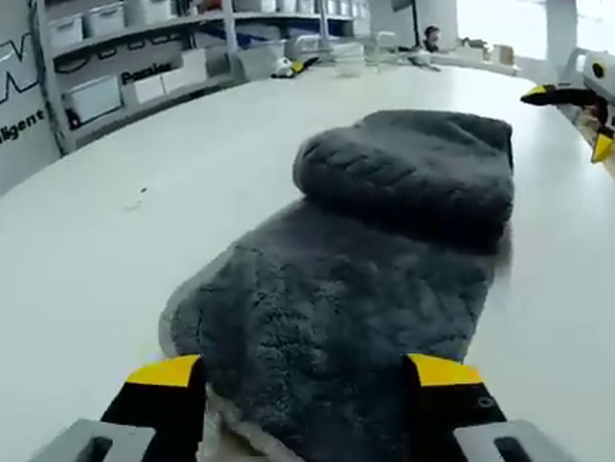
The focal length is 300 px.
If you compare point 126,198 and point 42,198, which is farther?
point 42,198

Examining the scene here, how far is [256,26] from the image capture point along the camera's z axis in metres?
3.043

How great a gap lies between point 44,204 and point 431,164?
22.84 inches

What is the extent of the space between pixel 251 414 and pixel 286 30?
14.212ft

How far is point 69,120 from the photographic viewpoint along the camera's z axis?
154.9cm

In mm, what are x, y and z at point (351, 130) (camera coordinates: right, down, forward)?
(42, -96, 276)

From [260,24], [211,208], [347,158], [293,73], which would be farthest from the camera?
[260,24]

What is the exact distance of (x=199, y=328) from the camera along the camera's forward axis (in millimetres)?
153

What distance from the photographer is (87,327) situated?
171mm

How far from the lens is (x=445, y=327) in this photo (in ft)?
0.485

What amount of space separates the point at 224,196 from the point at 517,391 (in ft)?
1.005

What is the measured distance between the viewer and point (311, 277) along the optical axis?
0.596 feet

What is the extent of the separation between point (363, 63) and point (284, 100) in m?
0.510

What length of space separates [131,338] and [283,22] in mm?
4253

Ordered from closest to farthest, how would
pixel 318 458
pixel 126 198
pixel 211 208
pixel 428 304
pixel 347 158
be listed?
pixel 318 458 → pixel 428 304 → pixel 347 158 → pixel 211 208 → pixel 126 198

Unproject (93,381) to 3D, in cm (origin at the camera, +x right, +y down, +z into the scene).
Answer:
(-13.2, 9.4, 13.5)

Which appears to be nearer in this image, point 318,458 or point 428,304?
point 318,458

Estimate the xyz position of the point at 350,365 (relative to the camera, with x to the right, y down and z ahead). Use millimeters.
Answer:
(21, 65, 134)

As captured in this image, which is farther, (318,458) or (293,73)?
(293,73)

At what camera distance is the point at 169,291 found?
0.658ft

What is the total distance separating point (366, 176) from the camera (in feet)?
0.721

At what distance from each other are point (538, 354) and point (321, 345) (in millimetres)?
130

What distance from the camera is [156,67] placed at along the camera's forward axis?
7.388ft
